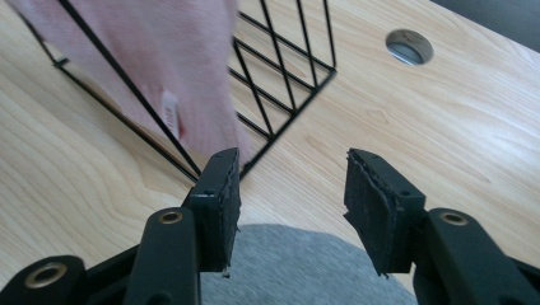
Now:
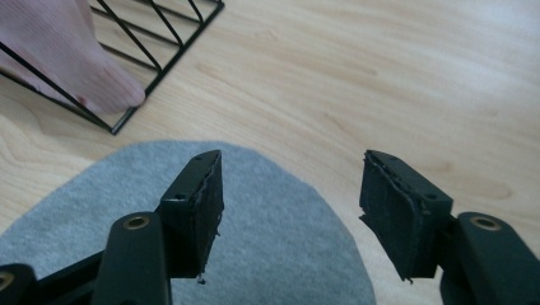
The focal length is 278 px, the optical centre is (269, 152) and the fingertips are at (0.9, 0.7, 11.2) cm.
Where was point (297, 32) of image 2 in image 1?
[409, 118]
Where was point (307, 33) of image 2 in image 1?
[419, 122]
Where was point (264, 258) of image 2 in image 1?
out of view
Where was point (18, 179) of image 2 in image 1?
[117, 236]
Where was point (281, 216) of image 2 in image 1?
out of view
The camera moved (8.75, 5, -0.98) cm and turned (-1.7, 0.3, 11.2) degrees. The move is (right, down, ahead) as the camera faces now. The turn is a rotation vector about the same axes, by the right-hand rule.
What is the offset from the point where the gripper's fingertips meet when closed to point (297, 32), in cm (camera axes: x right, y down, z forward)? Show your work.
Same point in image 1: (409, 118)
Lens distortion: small
Without the rotation = (409, 118) rotated by (1.7, -0.3, -11.2) degrees = (398, 83)
Parallax in x = 398 - 297 = 101 px
Pixels from centre = 398 - 269 = 129 px
Depth = (focal length * move right - pixels from centre * move ahead) / parallax = (278 * 8.75 - 129 * (-0.98)) / 101 = (2432.5 - (-126.42)) / 101 = 2558.92 / 101 = 25.3 cm
Right of the camera = (x - centre x) * depth / focal length = (297 - 269) * 25.3 / 278 = 2.5 cm
Down from the camera = (y - centre y) * depth / focal length = (32 - 152) * 25.3 / 278 = -10.9 cm
Offset = (right, down, depth) - fingertips = (2.5, -10.9, 25.3) - (0.9, 0.7, 11.2) = (1.6, -11.6, 14.1) cm
Is that point where the fingertips would close? no
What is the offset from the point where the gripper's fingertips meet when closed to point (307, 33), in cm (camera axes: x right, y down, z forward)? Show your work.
Same point in image 1: (419, 122)
Lens distortion: small
Without the rotation = (419, 122) rotated by (1.7, -0.3, -11.2) degrees = (408, 85)
Parallax in x = 408 - 307 = 101 px
Pixels from centre = 408 - 269 = 139 px
Depth = (focal length * move right - pixels from centre * move ahead) / parallax = (278 * 8.75 - 139 * (-0.98)) / 101 = (2432.5 - (-136.22)) / 101 = 2568.72 / 101 = 25.4 cm
Right of the camera = (x - centre x) * depth / focal length = (307 - 269) * 25.4 / 278 = 3.5 cm
Down from the camera = (y - centre y) * depth / focal length = (33 - 152) * 25.4 / 278 = -10.9 cm
Offset = (right, down, depth) - fingertips = (3.5, -10.9, 25.4) - (0.9, 0.7, 11.2) = (2.6, -11.6, 14.2) cm
Is that point where the fingertips would close? no
